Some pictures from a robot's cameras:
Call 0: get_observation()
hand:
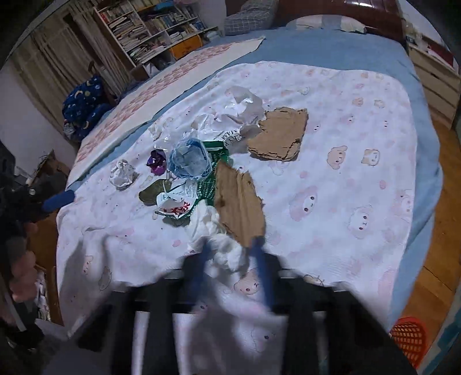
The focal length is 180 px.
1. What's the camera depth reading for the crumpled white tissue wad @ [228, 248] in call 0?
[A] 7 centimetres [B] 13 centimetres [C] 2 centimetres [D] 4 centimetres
B
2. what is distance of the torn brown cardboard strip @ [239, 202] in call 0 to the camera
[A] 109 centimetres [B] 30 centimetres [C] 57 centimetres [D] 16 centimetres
D
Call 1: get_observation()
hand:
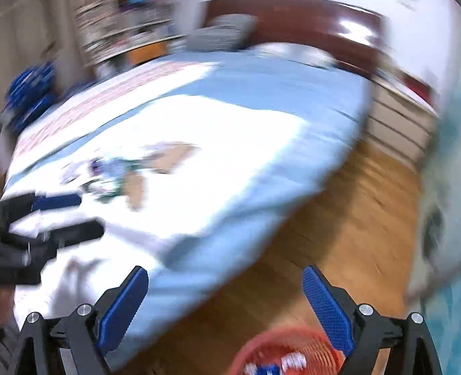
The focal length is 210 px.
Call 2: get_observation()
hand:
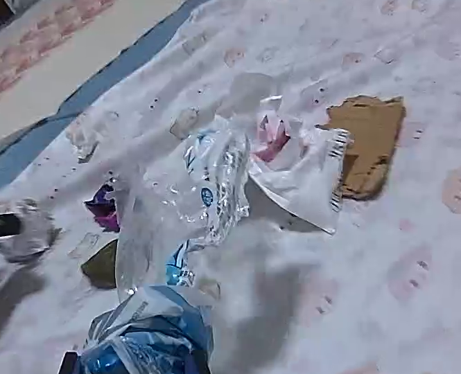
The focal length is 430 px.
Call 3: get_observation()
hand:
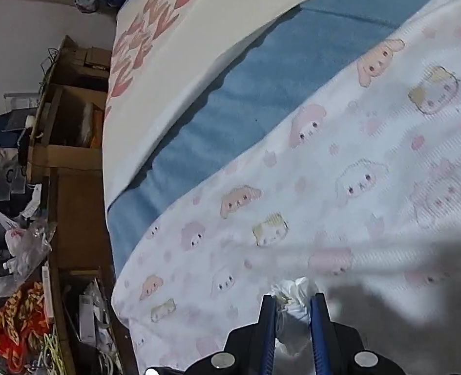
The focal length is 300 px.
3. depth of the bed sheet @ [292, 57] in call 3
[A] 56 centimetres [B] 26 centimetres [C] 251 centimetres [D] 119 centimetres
B
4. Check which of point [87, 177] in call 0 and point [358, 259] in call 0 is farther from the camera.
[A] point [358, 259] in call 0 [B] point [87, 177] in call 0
B
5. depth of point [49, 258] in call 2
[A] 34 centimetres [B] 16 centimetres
A
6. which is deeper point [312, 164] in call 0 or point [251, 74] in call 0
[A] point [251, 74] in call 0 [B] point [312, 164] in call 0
A
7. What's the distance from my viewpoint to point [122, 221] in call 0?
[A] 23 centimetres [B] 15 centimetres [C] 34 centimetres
A
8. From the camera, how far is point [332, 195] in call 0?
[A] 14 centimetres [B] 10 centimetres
A
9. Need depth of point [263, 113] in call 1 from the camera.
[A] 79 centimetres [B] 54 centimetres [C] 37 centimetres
B
